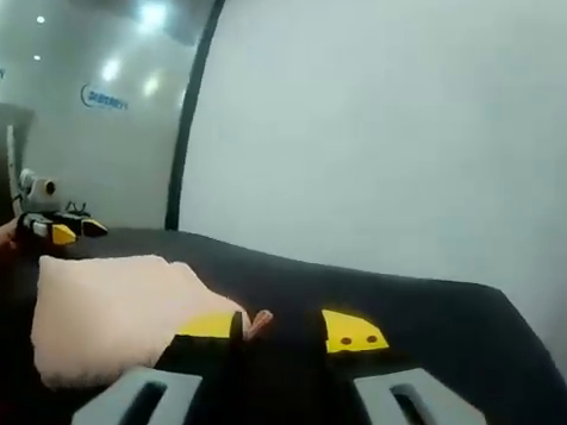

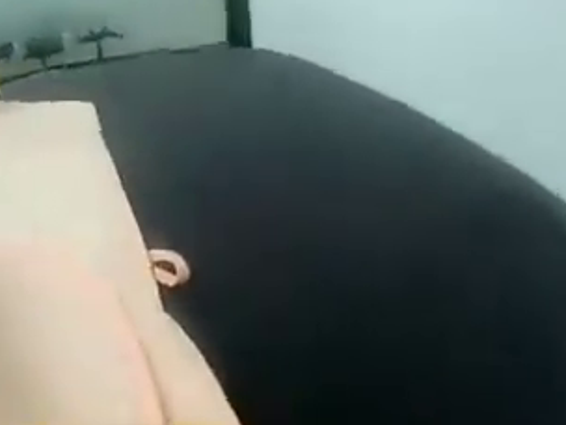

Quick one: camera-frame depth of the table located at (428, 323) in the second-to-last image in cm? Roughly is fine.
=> 26
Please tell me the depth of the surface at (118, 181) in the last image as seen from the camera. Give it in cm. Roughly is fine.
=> 28
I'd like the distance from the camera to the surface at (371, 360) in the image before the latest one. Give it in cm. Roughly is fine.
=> 7
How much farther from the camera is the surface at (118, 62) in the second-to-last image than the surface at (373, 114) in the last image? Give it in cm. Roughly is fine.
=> 31
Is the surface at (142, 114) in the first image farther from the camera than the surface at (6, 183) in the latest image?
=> yes
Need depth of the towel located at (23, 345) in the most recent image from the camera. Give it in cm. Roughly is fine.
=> 12
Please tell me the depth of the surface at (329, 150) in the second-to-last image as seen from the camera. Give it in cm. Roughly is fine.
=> 71
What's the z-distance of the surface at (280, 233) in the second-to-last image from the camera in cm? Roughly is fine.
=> 80
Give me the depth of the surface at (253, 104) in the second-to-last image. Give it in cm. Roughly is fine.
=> 91
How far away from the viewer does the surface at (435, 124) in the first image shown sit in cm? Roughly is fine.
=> 52
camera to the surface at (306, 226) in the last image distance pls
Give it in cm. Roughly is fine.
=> 26
